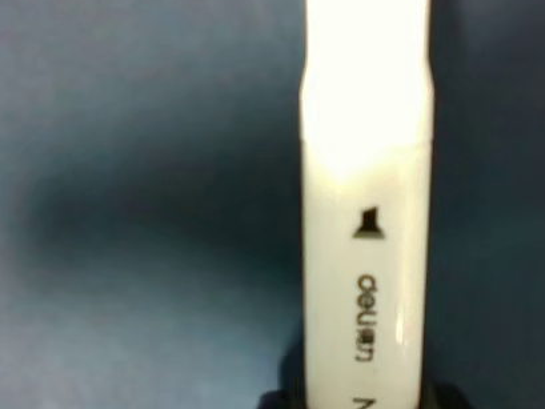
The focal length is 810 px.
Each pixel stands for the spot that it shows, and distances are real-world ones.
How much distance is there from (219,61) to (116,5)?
0.61 inches

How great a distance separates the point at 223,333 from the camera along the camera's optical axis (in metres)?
0.126

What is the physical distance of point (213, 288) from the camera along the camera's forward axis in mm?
124

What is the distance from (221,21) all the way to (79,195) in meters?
0.034

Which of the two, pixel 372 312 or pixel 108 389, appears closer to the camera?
pixel 372 312

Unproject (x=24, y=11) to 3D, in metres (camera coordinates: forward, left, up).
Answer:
(0.115, 0.034, 0.026)

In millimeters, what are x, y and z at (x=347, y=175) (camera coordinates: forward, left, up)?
(100, -9, 4)

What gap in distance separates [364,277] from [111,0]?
0.167ft

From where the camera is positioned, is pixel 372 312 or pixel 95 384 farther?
pixel 95 384

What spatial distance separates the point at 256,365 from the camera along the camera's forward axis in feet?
0.415

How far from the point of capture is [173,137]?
4.62 inches

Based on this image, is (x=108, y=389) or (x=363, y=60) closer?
(x=363, y=60)

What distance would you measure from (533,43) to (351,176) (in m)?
0.034

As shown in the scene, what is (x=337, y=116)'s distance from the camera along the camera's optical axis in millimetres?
99

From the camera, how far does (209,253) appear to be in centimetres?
12.2

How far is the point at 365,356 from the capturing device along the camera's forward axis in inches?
4.09

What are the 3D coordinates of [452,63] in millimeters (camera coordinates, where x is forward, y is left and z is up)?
(114, -25, 20)

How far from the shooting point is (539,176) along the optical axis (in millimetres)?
117

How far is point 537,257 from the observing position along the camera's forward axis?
0.120 meters

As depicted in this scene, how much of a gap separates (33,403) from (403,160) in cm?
7.6
